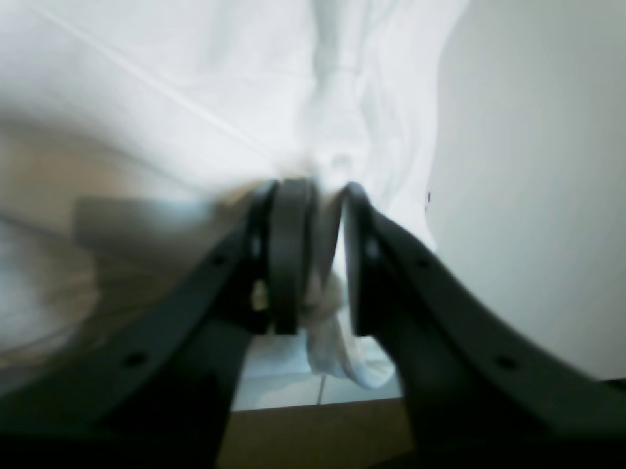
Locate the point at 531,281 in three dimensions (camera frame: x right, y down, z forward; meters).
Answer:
(0.137, 0.029, 0.220)

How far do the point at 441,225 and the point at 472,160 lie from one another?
3.7 centimetres

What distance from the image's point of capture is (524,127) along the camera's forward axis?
18.5 centimetres

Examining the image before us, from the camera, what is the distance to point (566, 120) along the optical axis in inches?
7.51

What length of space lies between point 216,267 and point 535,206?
0.633 feet

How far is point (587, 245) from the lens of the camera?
0.222 meters

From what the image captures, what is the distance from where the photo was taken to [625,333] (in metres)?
0.260

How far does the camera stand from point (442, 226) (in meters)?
0.193

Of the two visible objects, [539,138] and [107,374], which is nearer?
[107,374]

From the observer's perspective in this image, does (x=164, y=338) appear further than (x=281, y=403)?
No

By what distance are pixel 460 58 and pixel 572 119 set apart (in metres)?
0.079

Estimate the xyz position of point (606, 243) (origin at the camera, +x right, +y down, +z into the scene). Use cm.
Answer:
(19.1, 0.6, 22.6)

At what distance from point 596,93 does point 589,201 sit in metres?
0.062

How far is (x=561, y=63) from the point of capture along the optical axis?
0.591ft

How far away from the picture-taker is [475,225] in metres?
0.197

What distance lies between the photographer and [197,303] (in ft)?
0.237

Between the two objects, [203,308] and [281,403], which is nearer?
[203,308]

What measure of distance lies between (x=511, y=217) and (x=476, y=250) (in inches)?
1.07

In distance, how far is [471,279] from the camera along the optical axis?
20.9 cm

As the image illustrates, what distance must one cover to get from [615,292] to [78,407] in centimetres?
31.2

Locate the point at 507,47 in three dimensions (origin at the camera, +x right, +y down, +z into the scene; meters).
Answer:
(0.094, -0.090, 0.170)
